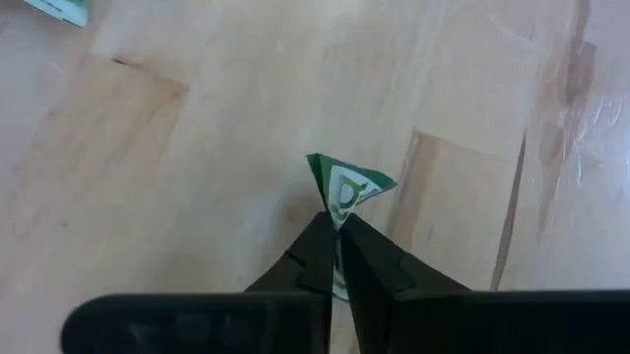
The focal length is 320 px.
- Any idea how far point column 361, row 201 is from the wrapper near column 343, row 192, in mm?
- Estimated: 9 millimetres.
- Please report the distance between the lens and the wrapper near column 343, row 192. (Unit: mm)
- That's 109 millimetres.
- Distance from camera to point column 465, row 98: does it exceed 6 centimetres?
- yes
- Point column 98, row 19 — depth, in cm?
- Point column 98, row 19 sits about 12.6 centimetres away.
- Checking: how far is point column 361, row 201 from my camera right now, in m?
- 0.113 metres.
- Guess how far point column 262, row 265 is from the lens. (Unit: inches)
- About 4.5 inches from the camera.
